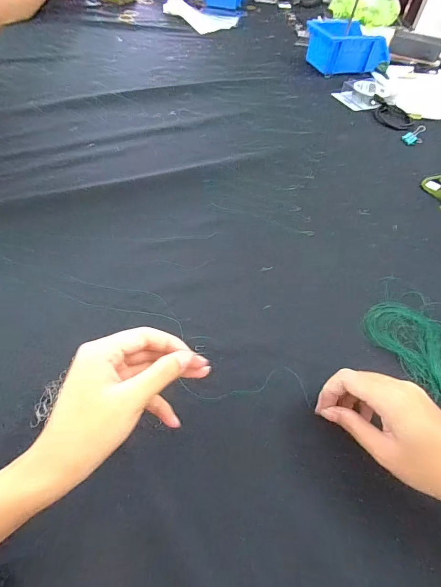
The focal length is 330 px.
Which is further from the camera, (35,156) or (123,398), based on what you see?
(35,156)

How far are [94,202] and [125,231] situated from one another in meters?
0.068

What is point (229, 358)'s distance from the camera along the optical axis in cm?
33.4

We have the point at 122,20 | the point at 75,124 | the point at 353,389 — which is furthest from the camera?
the point at 122,20

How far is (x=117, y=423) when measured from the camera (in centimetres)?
19.8

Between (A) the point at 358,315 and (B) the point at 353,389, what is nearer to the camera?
(B) the point at 353,389

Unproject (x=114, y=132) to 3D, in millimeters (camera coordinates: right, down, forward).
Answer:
(-185, -281, 573)

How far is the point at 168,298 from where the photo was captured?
37.0cm

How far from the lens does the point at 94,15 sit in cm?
92.2

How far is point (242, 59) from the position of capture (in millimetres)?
810

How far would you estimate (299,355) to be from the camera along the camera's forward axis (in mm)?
343

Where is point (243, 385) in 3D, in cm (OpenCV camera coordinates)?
(2.2, 9.0, 32.1)

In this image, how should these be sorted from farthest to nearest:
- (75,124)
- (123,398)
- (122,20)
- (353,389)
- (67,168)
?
(122,20), (75,124), (67,168), (353,389), (123,398)

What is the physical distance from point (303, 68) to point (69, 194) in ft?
2.174

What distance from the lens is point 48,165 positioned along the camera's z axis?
503 mm

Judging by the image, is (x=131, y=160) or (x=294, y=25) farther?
(x=294, y=25)

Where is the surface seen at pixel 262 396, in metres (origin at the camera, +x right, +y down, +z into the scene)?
(0.041, 0.100, 0.318)

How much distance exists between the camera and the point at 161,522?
0.904 ft

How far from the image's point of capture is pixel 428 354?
13.42 inches

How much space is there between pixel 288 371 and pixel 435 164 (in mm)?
492

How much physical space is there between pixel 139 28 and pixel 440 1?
186.9 centimetres

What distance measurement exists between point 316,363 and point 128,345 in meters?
0.199

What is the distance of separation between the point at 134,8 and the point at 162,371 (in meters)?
1.203
